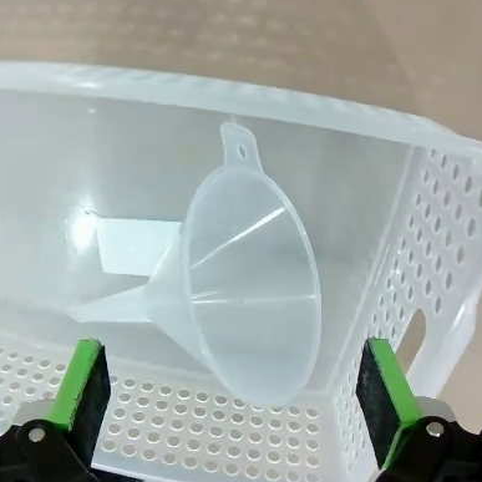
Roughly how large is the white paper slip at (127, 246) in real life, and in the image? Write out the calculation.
True size ≈ 3.8 cm
Endpoints: (98, 245), (166, 249)
Apparent size = √((166 - 98)² + (249 - 245)²) = 68 px
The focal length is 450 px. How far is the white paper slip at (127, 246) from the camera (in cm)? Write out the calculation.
Depth = focal length × true size / apparent size = 450 × 3.8 / 68 = 25.1 cm
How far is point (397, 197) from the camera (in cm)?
21.1
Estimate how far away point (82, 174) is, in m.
0.225
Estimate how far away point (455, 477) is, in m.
0.087
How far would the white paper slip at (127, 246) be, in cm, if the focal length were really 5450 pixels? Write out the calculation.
Depth = focal length × true size / apparent size = 5450 × 3.8 / 68 = 304.6 cm
